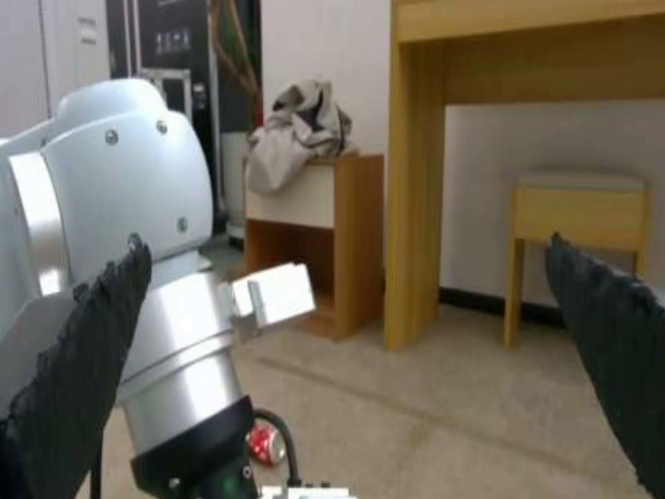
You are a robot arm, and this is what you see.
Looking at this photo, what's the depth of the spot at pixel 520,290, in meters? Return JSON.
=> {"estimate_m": 1.578}
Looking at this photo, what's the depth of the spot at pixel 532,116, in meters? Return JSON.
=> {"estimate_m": 1.673}
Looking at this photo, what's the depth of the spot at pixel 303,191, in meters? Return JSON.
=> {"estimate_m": 1.463}
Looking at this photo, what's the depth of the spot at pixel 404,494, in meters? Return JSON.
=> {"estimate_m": 0.905}
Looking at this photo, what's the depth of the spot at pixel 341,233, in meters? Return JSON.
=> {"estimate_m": 1.451}
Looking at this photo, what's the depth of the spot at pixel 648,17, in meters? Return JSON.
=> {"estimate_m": 1.210}
